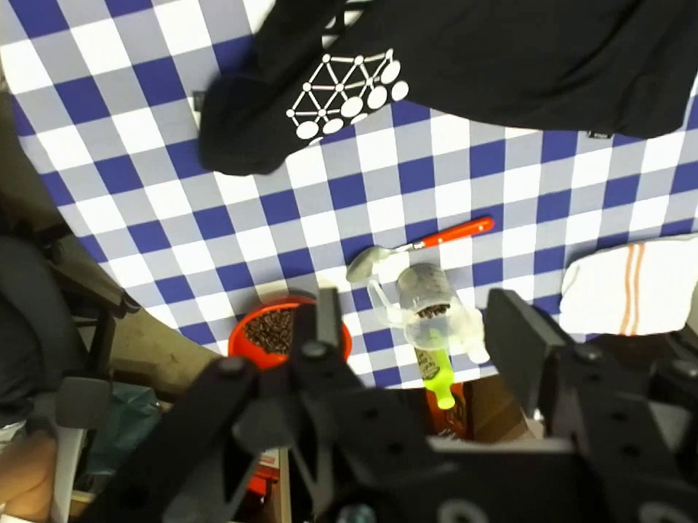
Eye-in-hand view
Prompt: Depth of the red-handled spoon at x=456, y=232 from the viewer (inches)? Reply in plain English.
Response: Estimated at 24.9 inches.

Prompt: Depth of the point at x=314, y=255 from the viewer (inches)? Reply in plain English.
Response: Estimated at 25.7 inches.

Prompt: Depth of the point at x=160, y=354 from the viewer (inches)? Reply in plain English.
Response: Estimated at 74.3 inches.

Prompt: Depth of the point at x=352, y=255 from the viewer (inches)? Reply in plain English.
Response: Estimated at 26.0 inches.

Prompt: Depth of the point at x=1, y=278 from the viewer (inches)? Reply in plain English.
Response: Estimated at 35.5 inches.

Prompt: Depth of the point at x=346, y=170 from the viewer (inches)? Reply in plain English.
Response: Estimated at 23.1 inches.

Prompt: what is distance of the point at x=618, y=123 to the camera
(Unit: inches) Reply in plain English.
Response: The camera is 21.8 inches from the point at x=618, y=123.

